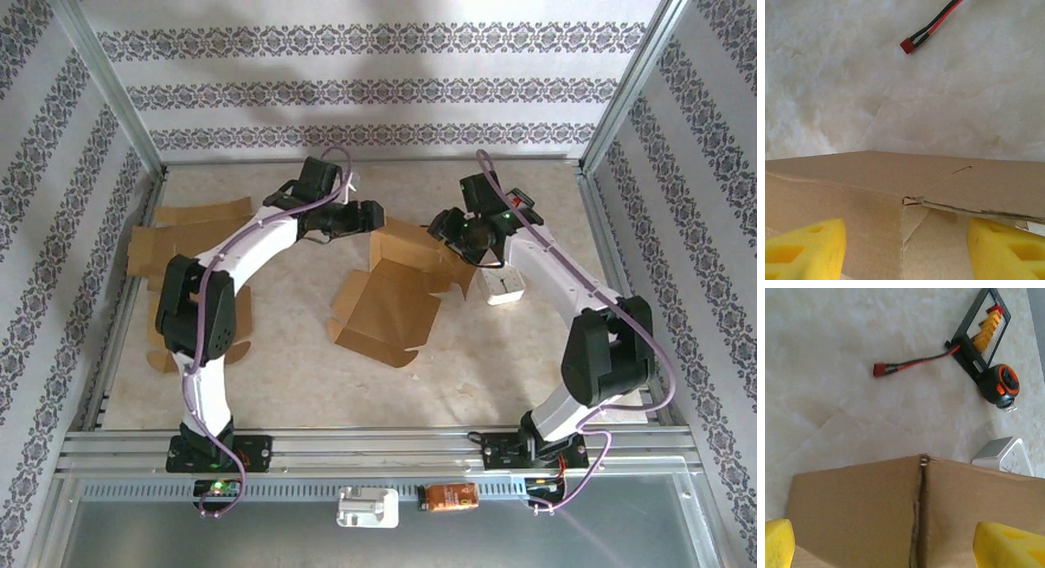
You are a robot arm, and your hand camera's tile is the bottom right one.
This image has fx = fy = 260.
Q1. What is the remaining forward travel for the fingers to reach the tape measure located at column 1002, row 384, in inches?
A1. 11 inches

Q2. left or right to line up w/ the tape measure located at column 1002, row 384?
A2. Right

